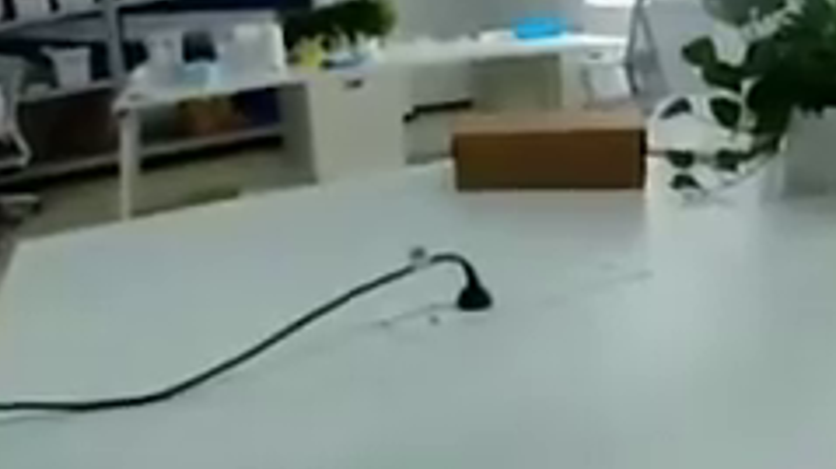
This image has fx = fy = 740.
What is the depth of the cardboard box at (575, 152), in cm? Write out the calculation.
True size ≈ 29.9 cm
Endpoints: (452, 152), (645, 152)
Apparent size = 645 - 452 = 193 px
Depth = focal length * true size / apparent size = 740 * 29.9 / 193 = 114.6 cm
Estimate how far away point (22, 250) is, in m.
1.111
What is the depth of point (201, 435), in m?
0.564
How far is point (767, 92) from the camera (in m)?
0.966
